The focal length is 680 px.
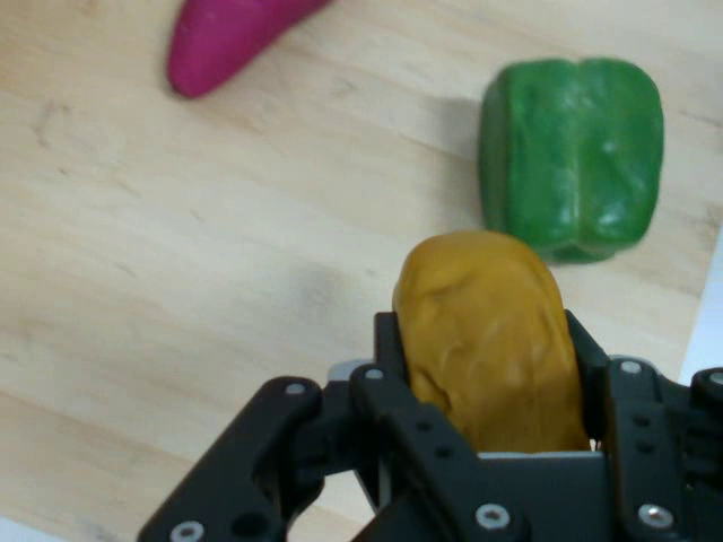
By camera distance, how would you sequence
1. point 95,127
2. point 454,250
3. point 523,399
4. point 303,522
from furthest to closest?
point 95,127 → point 303,522 → point 454,250 → point 523,399

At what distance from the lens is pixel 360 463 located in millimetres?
145

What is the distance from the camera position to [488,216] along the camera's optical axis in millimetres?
291

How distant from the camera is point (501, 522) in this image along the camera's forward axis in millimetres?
92

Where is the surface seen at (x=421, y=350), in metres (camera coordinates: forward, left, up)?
(0.162, -0.014, -0.019)

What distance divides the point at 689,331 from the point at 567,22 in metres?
0.159

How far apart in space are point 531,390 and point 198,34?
20.8 cm

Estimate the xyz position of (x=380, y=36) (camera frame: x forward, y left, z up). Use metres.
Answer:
(0.327, -0.009, 0.111)

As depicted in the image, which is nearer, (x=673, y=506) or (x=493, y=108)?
(x=673, y=506)

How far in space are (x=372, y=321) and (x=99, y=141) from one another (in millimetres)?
143

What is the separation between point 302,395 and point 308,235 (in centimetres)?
16.8

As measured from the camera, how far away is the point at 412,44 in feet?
1.075

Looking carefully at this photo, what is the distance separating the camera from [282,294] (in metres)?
0.296

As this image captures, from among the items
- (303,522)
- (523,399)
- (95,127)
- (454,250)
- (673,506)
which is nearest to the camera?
(673,506)

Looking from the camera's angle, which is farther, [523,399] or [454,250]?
[454,250]

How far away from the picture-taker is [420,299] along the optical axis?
17.1 cm

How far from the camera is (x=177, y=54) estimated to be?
288mm

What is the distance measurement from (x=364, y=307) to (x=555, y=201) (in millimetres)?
92

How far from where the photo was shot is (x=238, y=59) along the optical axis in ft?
0.960

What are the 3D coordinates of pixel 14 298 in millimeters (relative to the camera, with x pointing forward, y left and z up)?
(286, 144, -12)

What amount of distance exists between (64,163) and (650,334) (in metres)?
0.268

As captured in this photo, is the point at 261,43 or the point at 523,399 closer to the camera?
the point at 523,399

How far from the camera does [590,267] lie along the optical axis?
311 mm
